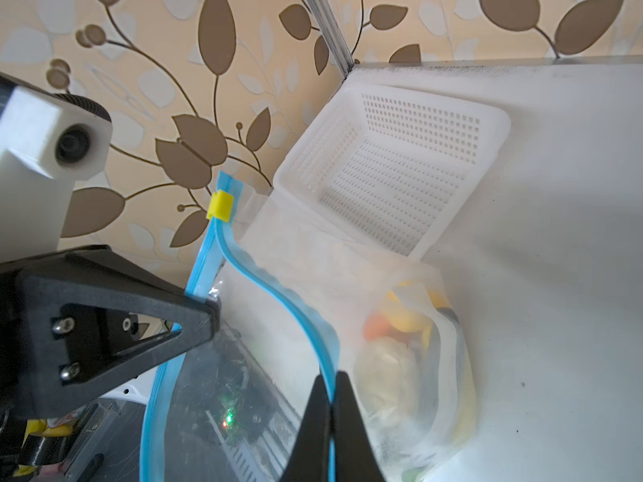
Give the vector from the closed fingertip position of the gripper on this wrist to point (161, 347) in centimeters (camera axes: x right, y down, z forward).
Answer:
(-8.3, 0.2, 4.5)

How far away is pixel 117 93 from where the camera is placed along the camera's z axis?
501 millimetres

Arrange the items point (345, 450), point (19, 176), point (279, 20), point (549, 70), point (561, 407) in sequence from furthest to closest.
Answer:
1. point (279, 20)
2. point (549, 70)
3. point (561, 407)
4. point (19, 176)
5. point (345, 450)

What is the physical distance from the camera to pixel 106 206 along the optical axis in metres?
0.551

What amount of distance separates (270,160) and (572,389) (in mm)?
733

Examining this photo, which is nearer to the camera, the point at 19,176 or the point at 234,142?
the point at 19,176

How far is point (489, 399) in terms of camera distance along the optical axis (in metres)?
0.327

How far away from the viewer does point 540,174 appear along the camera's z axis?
0.395 m

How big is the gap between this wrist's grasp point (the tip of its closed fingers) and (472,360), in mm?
336

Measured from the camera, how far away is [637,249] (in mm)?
307

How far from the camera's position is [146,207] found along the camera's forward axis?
0.600 m

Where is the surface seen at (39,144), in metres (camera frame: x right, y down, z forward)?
(-0.119, -0.038, 0.118)

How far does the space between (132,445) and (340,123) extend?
0.777 metres

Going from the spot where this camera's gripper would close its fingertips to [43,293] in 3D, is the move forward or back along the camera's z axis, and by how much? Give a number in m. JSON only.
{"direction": "forward", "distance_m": 0.027}

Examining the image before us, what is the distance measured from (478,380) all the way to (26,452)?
0.952 meters

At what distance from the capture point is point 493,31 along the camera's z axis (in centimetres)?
49.9

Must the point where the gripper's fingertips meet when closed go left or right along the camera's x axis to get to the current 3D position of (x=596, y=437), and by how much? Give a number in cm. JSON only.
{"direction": "right", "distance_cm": 28.0}

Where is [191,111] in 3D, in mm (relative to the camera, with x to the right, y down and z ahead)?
(-280, -266, 591)

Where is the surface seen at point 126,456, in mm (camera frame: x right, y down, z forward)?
(-407, 421, 592)

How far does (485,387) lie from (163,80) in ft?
2.386

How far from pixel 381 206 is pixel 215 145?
0.421 m

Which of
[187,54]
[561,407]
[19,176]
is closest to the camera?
[19,176]

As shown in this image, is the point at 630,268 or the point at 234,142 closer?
the point at 630,268

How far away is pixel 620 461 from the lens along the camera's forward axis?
0.843ft

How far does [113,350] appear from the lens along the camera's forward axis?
15.3 centimetres

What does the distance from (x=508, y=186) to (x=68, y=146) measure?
500 millimetres
